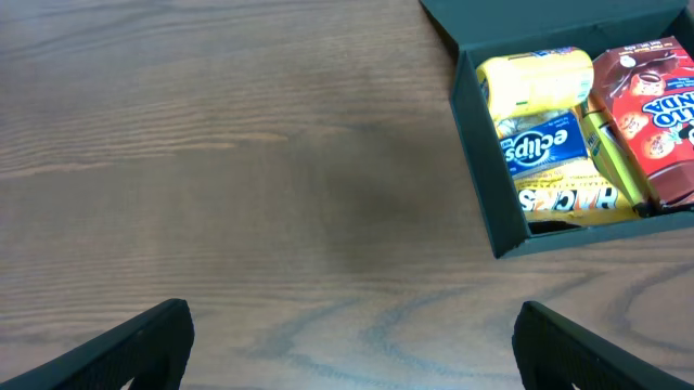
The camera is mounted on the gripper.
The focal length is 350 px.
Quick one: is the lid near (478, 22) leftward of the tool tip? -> no
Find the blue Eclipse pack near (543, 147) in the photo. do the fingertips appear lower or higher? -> lower
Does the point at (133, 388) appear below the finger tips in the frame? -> yes
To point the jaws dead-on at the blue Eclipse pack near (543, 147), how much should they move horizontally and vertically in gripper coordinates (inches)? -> 6.8 right, then 1.1 down
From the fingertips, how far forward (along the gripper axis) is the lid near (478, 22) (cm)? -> 31.7
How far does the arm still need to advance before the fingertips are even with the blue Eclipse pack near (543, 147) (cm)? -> 23.0
